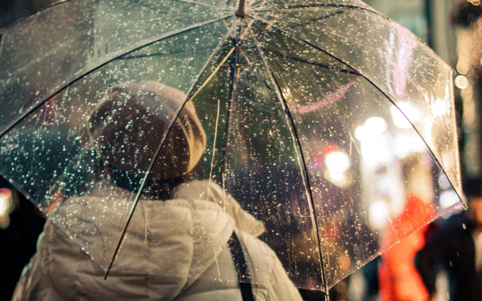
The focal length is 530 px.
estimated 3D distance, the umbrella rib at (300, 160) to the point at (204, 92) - 20.4 centimeters
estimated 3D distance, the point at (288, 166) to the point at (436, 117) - 34.5 centimeters
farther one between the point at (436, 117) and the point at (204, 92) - the point at (436, 117)
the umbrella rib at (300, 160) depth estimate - 93.5 centimeters
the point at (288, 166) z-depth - 93.3 centimeters
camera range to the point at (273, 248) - 93.4 centimeters
